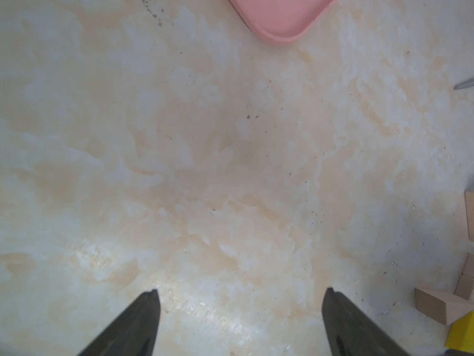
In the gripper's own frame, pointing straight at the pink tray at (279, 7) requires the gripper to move up.
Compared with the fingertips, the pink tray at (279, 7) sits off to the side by 3.8 cm right.
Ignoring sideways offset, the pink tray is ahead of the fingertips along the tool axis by 14.4 cm.
